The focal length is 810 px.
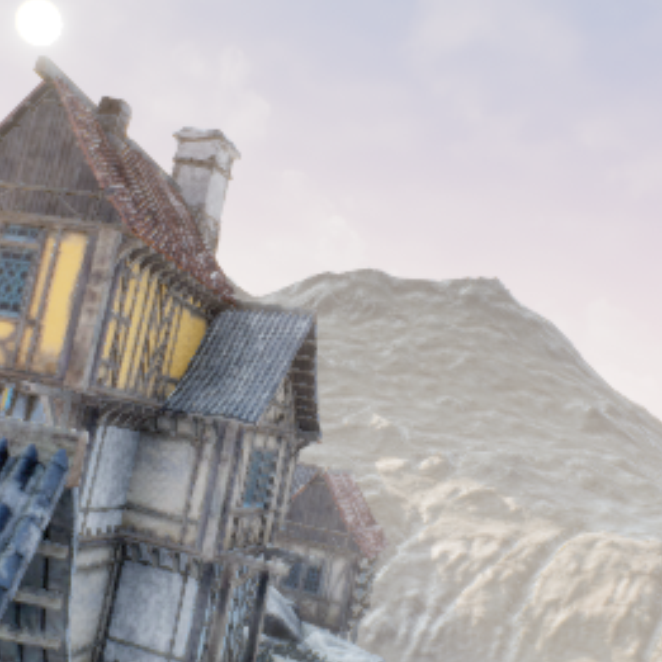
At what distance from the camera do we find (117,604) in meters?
18.5

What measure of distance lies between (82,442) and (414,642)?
56110 millimetres

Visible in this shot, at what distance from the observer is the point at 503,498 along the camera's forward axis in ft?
267

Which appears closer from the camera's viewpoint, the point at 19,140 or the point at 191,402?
the point at 19,140

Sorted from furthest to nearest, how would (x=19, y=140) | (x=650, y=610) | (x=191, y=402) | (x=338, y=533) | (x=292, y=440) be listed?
1. (x=650, y=610)
2. (x=338, y=533)
3. (x=292, y=440)
4. (x=191, y=402)
5. (x=19, y=140)

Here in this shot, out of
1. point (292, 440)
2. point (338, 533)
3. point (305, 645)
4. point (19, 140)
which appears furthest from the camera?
point (338, 533)

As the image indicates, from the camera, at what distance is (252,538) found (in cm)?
1991

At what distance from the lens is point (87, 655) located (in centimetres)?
1759

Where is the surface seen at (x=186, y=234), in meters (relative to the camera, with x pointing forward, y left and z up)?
(19.70, 3.62, 2.37)

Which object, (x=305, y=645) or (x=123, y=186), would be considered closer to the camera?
(x=123, y=186)

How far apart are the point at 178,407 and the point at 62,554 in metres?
13.0

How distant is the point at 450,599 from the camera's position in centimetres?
6180

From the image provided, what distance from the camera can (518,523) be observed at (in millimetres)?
76454

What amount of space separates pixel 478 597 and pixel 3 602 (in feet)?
203

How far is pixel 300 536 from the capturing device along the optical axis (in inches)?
1312

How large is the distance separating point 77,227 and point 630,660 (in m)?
53.4

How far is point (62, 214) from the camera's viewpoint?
1515 centimetres

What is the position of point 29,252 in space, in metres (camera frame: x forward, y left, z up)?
(15.05, 5.80, 1.49)

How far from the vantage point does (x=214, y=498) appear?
17849mm

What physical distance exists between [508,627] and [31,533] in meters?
60.5

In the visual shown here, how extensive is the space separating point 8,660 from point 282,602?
1002 inches

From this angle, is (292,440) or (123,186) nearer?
(123,186)

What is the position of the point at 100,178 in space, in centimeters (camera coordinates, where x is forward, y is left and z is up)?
(1491, 439, 286)
